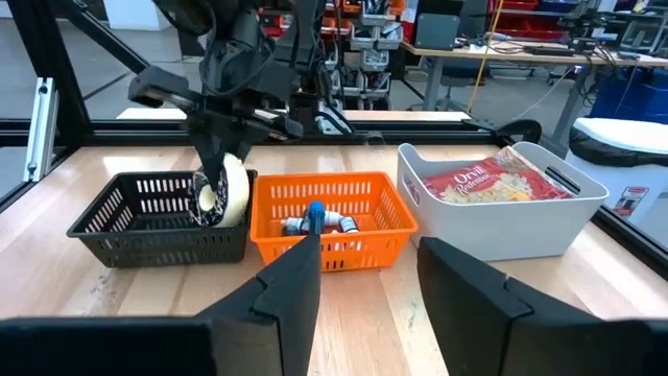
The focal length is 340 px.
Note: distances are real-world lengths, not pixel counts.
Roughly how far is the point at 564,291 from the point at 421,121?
41.4cm

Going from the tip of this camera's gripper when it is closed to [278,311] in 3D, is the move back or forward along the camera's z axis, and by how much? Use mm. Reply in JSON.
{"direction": "back", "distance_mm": 50}

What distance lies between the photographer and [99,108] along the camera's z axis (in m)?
2.753

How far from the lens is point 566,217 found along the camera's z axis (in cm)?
32.9

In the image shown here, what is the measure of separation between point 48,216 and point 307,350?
1.421ft

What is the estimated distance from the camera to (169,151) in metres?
0.528

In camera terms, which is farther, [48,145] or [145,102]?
[48,145]

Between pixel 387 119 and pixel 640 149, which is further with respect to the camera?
pixel 640 149

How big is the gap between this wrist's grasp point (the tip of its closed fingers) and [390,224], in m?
0.262

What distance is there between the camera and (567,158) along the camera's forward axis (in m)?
1.515

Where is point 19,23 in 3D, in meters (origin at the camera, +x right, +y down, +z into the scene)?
(-0.413, -0.217, 0.436)

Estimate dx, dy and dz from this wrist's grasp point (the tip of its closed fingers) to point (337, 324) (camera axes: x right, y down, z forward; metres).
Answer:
(-0.009, 0.094, 0.171)

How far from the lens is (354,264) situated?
0.325m

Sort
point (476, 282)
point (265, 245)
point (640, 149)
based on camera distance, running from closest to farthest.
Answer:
1. point (476, 282)
2. point (265, 245)
3. point (640, 149)

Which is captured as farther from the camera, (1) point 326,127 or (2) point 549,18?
(2) point 549,18

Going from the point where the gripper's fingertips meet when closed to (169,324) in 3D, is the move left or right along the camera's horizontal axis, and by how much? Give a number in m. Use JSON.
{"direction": "left", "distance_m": 0.028}

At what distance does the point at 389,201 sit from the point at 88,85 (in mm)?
3807

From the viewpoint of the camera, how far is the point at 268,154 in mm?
540

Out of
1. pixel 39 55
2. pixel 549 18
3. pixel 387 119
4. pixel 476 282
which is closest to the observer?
pixel 476 282

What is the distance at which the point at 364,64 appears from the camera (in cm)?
201.6

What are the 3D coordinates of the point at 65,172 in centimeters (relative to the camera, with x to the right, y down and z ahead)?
(-37.4, -2.3, 46.0)

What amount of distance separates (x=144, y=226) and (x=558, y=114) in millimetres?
3605

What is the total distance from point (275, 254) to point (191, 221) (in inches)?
5.25

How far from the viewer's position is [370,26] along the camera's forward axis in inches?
75.42

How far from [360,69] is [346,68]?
4.30 inches

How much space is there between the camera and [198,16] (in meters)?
0.303

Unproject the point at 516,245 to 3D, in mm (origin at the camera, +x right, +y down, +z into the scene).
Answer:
(185, 58, 343)
